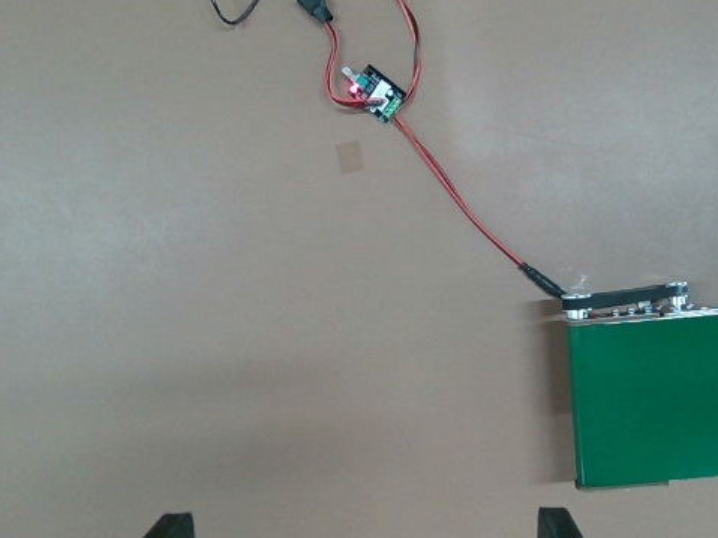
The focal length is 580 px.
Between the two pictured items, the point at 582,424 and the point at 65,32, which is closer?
the point at 582,424

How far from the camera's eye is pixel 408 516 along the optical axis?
1.932 ft

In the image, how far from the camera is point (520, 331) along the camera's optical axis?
22.42 inches

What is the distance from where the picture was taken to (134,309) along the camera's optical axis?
2.023 ft

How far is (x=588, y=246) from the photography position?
55.9cm

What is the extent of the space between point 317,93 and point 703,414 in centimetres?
46.9

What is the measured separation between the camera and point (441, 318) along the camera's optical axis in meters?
0.58

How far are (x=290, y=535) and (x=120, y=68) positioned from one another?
0.51m

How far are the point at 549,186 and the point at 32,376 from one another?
569mm

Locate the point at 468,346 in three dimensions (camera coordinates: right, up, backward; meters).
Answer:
(0.111, -0.079, -0.576)

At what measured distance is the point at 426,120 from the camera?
1.882 feet

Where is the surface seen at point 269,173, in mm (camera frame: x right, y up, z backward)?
(-88, 95, -594)

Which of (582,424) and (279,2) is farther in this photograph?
(279,2)

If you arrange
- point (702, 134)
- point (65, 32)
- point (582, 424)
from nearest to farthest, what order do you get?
point (582, 424), point (702, 134), point (65, 32)

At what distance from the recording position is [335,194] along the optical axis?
0.59 meters

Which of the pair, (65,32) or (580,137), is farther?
(65,32)

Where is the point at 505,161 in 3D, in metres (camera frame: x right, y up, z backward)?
(0.144, 0.105, -0.566)

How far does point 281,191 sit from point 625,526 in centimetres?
49.2

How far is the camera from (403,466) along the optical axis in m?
0.59

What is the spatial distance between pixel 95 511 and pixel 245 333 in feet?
0.84

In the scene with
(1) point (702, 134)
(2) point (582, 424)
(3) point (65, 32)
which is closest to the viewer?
(2) point (582, 424)

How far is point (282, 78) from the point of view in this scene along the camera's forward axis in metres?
0.59

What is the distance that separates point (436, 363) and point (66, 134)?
439mm
